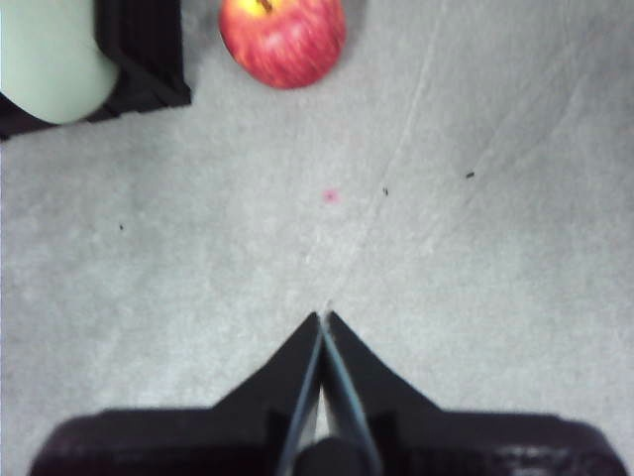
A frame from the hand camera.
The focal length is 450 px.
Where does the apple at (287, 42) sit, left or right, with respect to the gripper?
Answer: left
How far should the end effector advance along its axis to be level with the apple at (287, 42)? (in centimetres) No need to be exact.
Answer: 17
